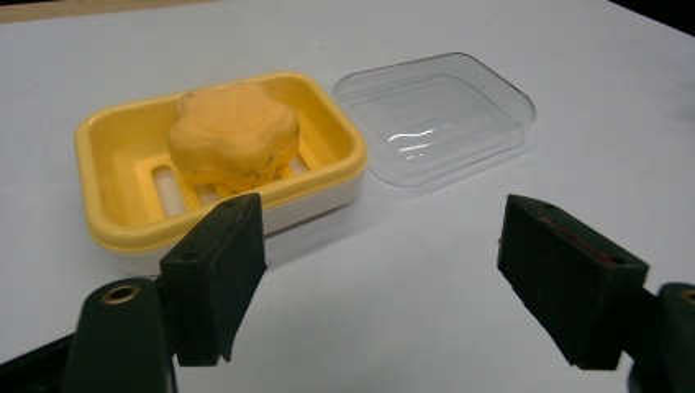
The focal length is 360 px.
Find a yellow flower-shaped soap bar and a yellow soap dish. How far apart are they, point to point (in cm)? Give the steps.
Yellow flower-shaped soap bar: at (235, 130), depth ~ 16.7 cm
Yellow soap dish: at (146, 207), depth ~ 17.8 cm
Difference in the image plane ~ 6.0 cm
Depth difference = 17.8 - 16.7 = 1.1 cm
Distance = sqrt(difference in the image plane**2 + depth difference**2) = sqrt(6.0**2 + 1.1**2) = 6.1 cm
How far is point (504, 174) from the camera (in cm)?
23.3
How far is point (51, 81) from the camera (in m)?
0.250
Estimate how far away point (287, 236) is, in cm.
18.6
